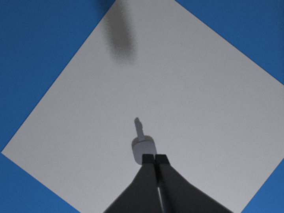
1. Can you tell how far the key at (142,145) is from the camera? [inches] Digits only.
7.9
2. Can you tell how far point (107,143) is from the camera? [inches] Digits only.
8.0
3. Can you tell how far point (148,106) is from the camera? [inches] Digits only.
8.0
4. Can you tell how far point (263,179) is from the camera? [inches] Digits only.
8.1
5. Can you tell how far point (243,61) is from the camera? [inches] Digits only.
8.0
